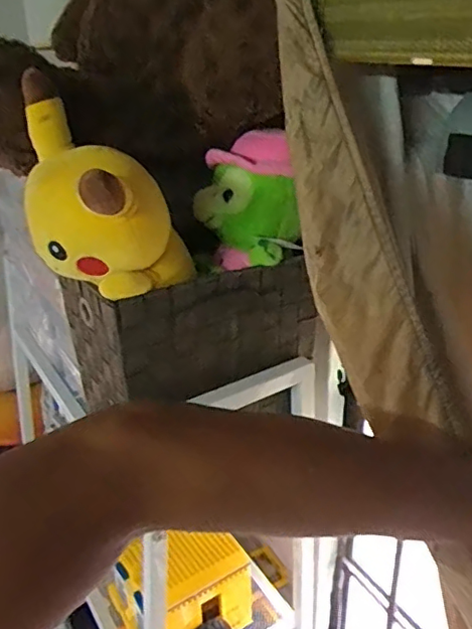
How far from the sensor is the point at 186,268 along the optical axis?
1.890 ft

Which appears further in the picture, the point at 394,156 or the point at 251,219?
the point at 251,219

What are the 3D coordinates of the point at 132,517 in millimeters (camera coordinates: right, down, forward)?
(-48, 93, 270)

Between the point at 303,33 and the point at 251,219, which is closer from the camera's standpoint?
the point at 303,33

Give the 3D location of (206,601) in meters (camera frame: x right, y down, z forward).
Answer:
(-0.039, 0.383, 0.795)

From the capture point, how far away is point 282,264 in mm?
613

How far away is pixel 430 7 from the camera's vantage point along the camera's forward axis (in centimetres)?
31.4

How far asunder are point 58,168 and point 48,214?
0.144 feet

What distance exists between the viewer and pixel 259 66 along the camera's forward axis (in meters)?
0.548

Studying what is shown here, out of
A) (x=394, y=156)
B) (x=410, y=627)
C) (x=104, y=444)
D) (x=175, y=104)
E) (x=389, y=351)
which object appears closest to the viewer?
(x=104, y=444)

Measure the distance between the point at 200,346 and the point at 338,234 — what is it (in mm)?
247

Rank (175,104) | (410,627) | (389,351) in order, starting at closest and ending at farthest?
(389,351) < (175,104) < (410,627)

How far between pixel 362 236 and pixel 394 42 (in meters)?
0.120

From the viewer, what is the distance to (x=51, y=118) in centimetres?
51.9

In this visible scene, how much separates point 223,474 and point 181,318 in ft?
0.942

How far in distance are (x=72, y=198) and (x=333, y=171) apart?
24.0 centimetres

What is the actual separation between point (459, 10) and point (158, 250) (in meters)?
0.315

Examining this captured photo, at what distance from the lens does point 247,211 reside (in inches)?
23.86

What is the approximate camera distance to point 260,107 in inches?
21.96

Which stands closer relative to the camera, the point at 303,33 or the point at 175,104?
the point at 303,33

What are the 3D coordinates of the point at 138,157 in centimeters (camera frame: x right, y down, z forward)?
(-10.3, -16.6, 59.8)

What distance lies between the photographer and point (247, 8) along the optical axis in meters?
0.538

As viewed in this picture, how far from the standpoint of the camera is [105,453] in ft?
0.896
